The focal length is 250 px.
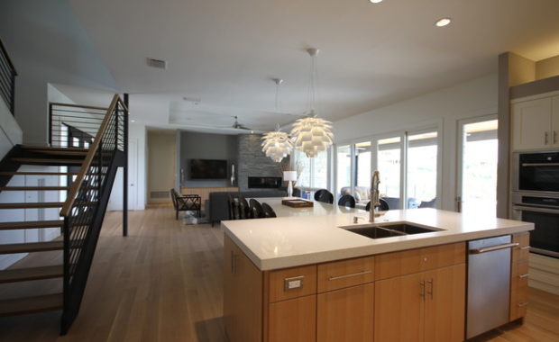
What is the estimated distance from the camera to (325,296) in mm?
1349

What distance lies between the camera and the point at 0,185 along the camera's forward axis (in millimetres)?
2918

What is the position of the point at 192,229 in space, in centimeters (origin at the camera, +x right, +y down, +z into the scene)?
(-200, 134, 585)

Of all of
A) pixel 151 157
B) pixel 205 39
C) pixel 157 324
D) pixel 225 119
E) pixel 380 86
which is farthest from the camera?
pixel 151 157

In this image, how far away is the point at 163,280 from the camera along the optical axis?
313 cm

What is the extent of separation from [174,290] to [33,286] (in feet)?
5.24

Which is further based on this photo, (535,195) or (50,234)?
(50,234)

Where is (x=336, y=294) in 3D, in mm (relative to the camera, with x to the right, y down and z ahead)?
(311, 673, 1380)

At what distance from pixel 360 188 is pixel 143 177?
690 centimetres

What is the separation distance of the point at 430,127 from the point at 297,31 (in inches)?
129

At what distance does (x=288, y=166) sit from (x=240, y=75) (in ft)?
20.2

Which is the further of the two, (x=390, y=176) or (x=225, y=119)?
(x=225, y=119)

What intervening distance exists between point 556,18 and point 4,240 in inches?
259

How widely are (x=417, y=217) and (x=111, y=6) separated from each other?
11.3 feet

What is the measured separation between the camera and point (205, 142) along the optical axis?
1002 centimetres

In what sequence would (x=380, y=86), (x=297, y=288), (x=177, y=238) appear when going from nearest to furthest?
(x=297, y=288) → (x=380, y=86) → (x=177, y=238)

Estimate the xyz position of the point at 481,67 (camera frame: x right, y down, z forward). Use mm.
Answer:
(2755, -1405, 3461)

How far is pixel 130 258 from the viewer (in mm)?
3850

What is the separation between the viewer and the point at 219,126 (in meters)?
9.02

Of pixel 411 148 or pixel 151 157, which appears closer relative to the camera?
pixel 411 148

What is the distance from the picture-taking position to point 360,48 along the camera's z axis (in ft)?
9.62

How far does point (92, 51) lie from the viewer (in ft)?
16.0

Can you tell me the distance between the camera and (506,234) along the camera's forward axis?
203 centimetres
